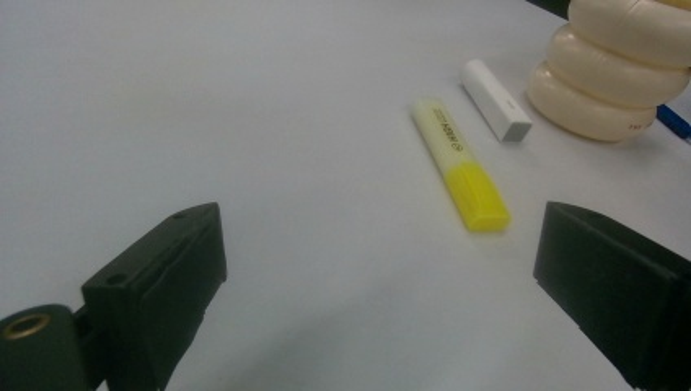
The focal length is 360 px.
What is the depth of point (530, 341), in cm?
15.2
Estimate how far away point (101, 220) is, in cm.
15.7
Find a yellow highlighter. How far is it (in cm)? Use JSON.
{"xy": [471, 188], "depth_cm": 19.6}
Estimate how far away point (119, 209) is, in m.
0.163
